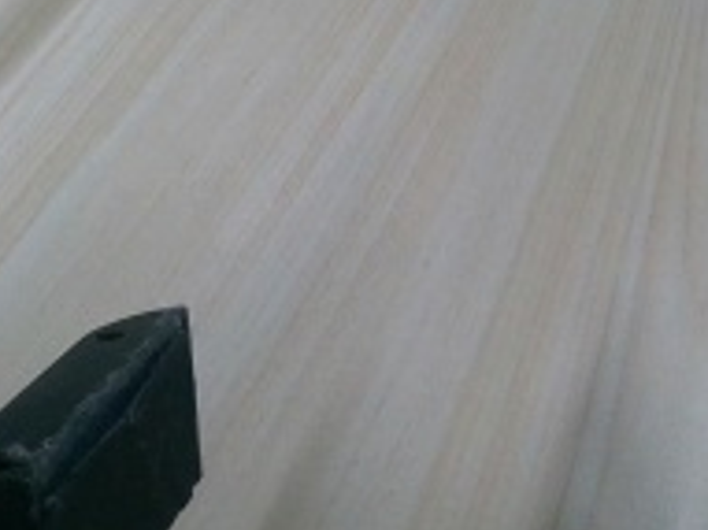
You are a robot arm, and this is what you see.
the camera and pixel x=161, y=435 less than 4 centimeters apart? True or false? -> False.
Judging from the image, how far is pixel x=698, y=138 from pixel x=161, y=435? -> 13.4 centimeters.
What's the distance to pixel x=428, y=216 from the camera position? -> 15.6 centimeters.
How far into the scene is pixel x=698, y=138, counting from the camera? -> 16.9 centimeters.
